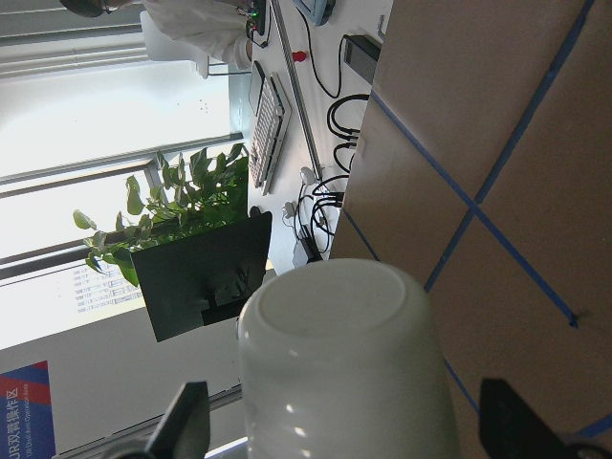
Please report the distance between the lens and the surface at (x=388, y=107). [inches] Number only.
23.9
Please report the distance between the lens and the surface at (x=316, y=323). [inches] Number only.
6.7
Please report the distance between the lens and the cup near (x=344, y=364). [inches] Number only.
5.6
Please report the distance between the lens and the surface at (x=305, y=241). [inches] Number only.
47.7
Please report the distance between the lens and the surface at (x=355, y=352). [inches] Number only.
5.8
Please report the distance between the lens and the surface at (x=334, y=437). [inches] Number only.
4.4
